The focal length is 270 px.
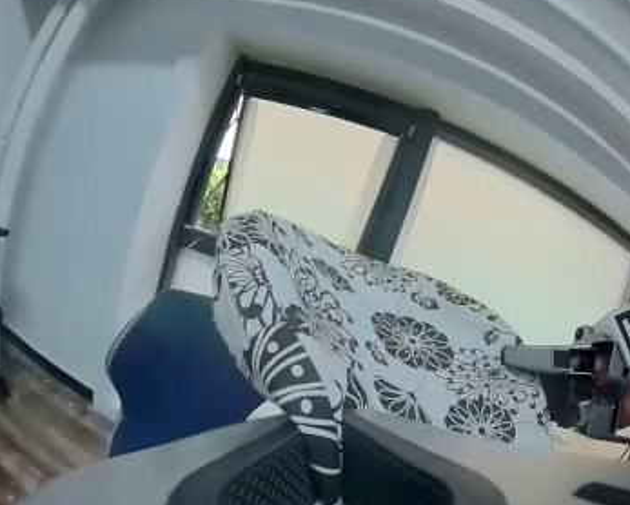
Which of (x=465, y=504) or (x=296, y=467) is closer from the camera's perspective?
(x=465, y=504)

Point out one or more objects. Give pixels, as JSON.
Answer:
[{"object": "fabric", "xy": [371, 329]}]

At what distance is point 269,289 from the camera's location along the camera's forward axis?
0.109 meters

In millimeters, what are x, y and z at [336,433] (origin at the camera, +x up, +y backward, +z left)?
(-65, -86, -8)

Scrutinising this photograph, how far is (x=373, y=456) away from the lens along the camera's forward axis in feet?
0.240

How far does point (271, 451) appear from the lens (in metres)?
0.071

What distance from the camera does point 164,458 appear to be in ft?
0.203

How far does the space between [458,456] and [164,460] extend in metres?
0.087

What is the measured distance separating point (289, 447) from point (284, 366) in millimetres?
29

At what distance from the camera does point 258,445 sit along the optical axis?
2.84 inches

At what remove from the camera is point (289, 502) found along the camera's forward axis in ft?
0.246

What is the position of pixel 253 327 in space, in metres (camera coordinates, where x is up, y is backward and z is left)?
(-0.029, -0.103, 0.024)

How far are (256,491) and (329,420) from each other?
0.110 feet

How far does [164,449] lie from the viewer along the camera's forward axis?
6.6 centimetres

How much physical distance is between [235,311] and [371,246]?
88.0cm

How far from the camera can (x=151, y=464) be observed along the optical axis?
0.194ft
